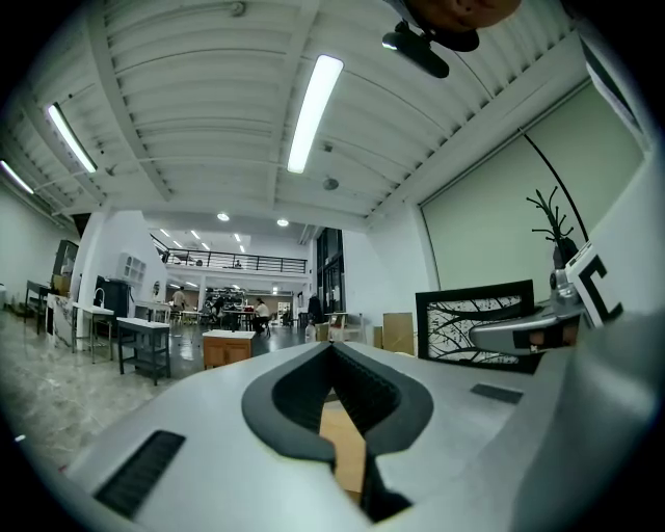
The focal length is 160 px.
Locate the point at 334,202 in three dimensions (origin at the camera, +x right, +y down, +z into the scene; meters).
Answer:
(0.047, -1.134, 2.686)

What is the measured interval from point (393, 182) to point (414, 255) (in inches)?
46.58

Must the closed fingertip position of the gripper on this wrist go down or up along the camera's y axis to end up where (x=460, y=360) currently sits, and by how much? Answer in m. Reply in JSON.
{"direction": "down", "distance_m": 0.068}

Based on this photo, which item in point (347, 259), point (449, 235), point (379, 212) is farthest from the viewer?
point (347, 259)

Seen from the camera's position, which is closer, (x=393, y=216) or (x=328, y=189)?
(x=328, y=189)

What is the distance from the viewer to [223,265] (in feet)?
16.04

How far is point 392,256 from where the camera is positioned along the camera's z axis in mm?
2561

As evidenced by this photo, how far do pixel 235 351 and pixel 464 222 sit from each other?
3.22 meters

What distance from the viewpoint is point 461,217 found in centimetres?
163.9

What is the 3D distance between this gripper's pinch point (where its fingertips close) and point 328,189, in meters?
2.00

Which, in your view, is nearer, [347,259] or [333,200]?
[333,200]

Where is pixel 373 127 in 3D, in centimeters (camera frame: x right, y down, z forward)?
(46.5, -153.0, 137.5)

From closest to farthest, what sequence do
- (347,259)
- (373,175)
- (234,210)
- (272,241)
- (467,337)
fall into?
(467,337)
(373,175)
(234,210)
(347,259)
(272,241)

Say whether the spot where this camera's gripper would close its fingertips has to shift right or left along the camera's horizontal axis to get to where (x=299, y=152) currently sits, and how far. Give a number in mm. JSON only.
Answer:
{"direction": "left", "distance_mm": 320}

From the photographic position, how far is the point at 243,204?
2332mm

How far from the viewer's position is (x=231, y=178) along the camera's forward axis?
1.91 meters

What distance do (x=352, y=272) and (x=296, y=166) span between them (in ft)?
9.10

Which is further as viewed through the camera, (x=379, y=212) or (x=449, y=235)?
(x=379, y=212)

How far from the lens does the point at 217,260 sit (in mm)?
4810

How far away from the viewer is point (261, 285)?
5.35 metres

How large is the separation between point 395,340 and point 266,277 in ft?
14.37

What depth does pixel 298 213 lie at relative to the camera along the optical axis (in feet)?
8.83

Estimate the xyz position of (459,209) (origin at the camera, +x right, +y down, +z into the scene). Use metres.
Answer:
(1.681, -0.739, 1.662)

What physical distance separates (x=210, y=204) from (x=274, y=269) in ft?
11.05

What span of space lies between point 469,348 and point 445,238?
7.447 feet

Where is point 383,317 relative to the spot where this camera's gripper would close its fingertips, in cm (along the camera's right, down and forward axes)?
(90.5, 85.0, 247.8)

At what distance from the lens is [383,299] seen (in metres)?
2.68
